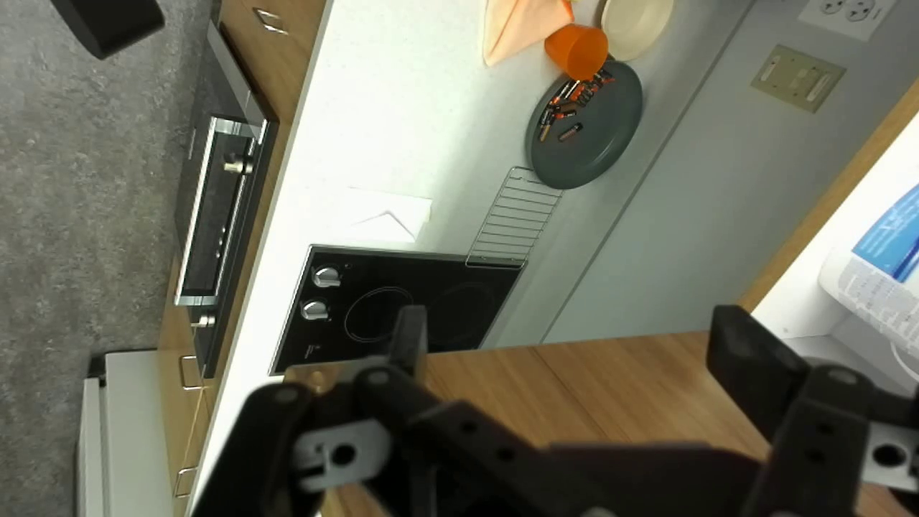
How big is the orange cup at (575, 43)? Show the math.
Physical span ≈ 8.2 cm
Endpoints: (562, 28), (599, 70)
Span in pixels = sqrt((599 - 562)^2 + (70 - 28)^2) = 56 px
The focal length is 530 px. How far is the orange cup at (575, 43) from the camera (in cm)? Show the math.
Depth = focal length * physical span / span in pixels = 530 * 8.2 / 56 = 77.6 cm
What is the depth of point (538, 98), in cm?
83.6
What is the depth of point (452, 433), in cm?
9.0
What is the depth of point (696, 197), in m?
0.902
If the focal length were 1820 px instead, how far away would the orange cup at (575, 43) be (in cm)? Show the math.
Depth = focal length * physical span / span in pixels = 1820 * 8.2 / 56 = 266.5 cm
